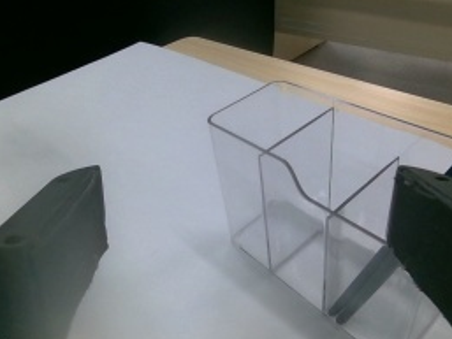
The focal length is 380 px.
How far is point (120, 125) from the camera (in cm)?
43.0
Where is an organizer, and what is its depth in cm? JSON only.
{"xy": [312, 151], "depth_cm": 21.8}
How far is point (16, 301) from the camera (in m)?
0.063
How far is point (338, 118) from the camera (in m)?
0.213
